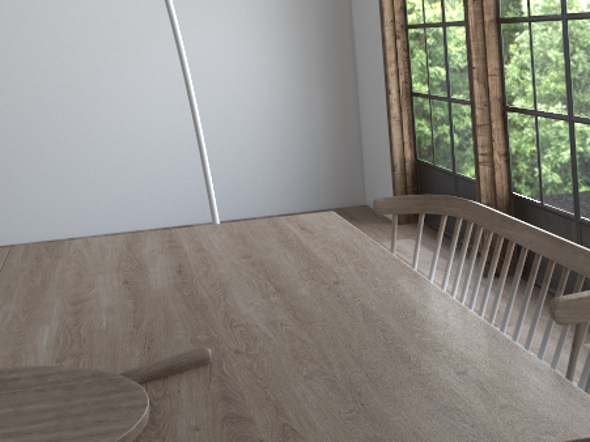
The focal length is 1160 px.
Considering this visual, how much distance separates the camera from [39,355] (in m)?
2.17

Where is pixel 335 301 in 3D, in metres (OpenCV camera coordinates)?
(0.08, 0.16, 2.37)

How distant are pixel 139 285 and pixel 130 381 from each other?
815 mm

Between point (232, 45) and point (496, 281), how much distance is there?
10.5 feet

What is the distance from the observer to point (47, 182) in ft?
26.4

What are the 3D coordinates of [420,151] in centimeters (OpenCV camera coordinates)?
(80, -44, 732)

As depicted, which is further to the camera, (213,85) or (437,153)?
(213,85)

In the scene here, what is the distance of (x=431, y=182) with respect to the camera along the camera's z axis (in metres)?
7.16

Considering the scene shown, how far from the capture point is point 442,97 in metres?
6.68

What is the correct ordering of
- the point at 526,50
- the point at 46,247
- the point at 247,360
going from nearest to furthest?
the point at 247,360 → the point at 46,247 → the point at 526,50

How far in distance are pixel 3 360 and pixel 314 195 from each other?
6.25 meters

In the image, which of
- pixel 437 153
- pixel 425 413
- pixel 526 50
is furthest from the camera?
pixel 437 153

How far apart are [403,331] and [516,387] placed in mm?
390

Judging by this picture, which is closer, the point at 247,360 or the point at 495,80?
the point at 247,360

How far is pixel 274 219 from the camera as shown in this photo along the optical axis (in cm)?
345

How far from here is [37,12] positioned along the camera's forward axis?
7.86m

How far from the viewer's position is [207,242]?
10.4ft

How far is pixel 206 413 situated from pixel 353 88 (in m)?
6.67

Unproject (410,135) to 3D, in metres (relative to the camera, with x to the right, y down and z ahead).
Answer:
(0.74, -0.55, 7.42)

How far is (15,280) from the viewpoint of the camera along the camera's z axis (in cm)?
288

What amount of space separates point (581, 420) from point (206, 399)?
0.57 meters

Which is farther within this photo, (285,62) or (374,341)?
(285,62)

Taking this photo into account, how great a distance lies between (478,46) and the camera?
220 inches
